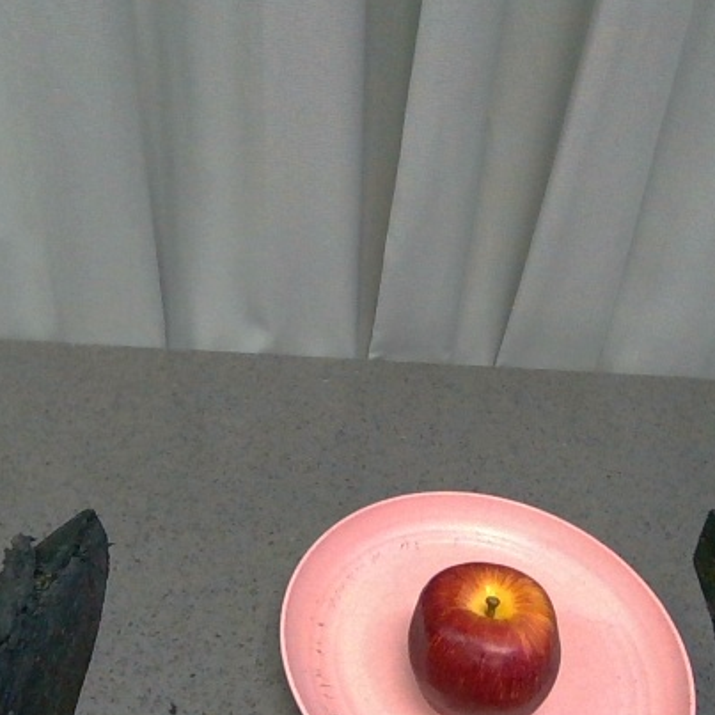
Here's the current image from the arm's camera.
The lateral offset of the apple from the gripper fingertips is 0.066 m right.
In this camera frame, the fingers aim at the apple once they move down.
